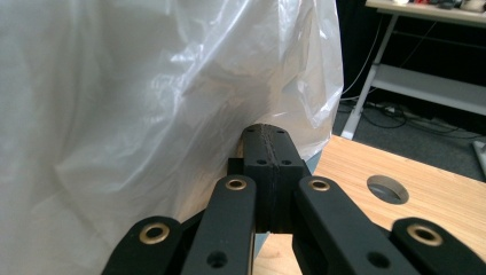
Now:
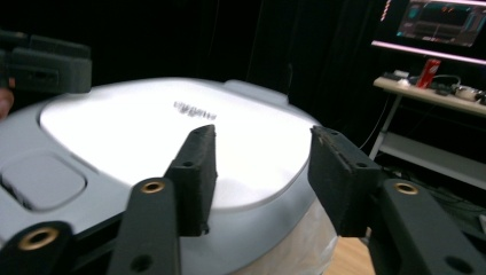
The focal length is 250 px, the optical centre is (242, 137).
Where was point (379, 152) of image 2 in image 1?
[372, 88]
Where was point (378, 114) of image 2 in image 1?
[369, 45]
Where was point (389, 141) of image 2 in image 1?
[381, 74]
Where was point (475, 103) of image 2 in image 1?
[483, 14]
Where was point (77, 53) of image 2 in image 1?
out of view
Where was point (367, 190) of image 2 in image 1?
on the gripper
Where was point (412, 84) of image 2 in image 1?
[409, 1]
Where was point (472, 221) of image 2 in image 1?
[467, 148]
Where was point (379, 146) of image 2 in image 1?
[372, 81]
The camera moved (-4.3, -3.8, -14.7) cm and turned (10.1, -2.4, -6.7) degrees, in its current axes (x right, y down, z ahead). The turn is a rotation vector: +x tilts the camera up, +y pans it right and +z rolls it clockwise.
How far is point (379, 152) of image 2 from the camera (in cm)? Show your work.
In image 1: (372, 88)
Lens distortion: small
With the camera's turn undone = (372, 88) rotated by (-10.1, 2.4, 6.7) degrees = (386, 148)
Disparity in x = 386 − 379 = 7 px, too small to triangulate
Estimated depth ≈ 179.0 cm
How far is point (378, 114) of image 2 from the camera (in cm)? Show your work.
In image 1: (369, 45)
Lens distortion: small
With the camera's turn undone = (369, 45) rotated by (-10.1, 2.4, 6.7) degrees = (384, 106)
Disparity in y = 106 − 114 = -8 px, too small to triangulate
Estimated depth ≈ 179.4 cm
